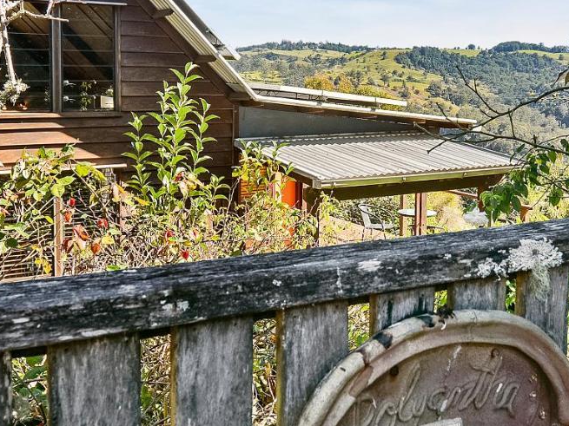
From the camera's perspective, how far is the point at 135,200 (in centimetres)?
445

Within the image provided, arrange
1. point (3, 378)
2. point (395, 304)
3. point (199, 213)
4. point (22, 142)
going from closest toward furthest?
point (3, 378)
point (395, 304)
point (199, 213)
point (22, 142)

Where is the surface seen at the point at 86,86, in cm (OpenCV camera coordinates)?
(-272, -178, 976)

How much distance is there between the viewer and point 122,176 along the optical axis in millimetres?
10138

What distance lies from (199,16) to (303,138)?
2382 mm

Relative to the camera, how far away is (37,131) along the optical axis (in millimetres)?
9337

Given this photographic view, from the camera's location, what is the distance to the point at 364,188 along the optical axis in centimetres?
850

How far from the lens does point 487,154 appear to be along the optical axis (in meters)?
9.77

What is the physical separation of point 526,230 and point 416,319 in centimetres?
39

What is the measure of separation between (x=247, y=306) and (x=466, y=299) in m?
0.44

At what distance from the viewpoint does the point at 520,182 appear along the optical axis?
2.56 m

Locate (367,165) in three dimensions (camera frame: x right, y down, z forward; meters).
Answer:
(1.08, -0.62, 8.78)

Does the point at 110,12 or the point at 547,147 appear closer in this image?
the point at 547,147

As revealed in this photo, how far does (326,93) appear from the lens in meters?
11.3

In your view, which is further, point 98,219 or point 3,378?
point 98,219

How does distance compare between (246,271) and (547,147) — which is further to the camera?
(547,147)

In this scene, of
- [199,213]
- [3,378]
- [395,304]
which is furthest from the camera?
[199,213]

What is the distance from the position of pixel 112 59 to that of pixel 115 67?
0.49 feet

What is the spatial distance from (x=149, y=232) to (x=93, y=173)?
2.01ft

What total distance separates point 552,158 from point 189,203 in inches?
124

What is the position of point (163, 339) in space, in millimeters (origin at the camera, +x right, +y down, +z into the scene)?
(-537, 570, 3240)

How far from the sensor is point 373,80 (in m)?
59.2

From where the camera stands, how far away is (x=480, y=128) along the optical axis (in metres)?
3.01
